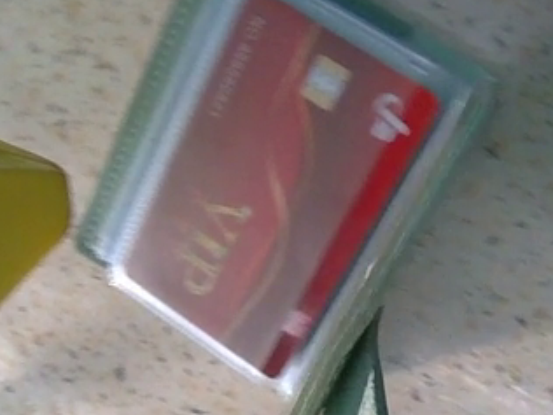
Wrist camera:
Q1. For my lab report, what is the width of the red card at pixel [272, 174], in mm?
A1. 57 millimeters

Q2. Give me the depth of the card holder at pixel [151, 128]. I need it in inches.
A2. 7.5 inches

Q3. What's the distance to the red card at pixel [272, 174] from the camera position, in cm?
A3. 17.6 centimeters

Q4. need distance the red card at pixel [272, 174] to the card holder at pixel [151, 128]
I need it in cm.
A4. 4.2 centimeters

